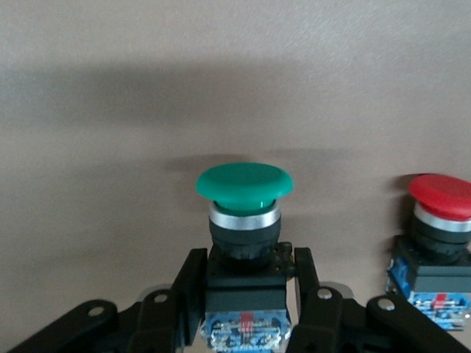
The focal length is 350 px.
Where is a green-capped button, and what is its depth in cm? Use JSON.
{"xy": [244, 188], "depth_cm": 12.8}
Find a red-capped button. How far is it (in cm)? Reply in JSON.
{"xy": [453, 199], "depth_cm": 16.1}
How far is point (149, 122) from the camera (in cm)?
17.0
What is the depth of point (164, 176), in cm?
17.7
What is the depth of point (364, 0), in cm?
16.2
